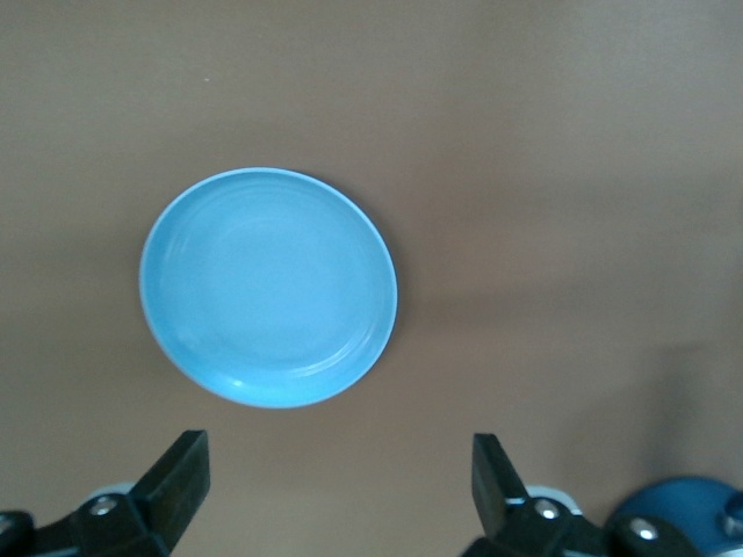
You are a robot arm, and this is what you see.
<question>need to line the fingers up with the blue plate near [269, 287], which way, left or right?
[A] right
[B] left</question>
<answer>B</answer>
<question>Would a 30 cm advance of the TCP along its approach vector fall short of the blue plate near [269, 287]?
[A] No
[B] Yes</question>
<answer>A</answer>
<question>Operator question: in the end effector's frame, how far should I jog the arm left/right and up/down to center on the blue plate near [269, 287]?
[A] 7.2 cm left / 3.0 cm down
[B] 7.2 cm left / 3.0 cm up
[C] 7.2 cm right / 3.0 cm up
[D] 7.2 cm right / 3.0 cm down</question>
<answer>B</answer>
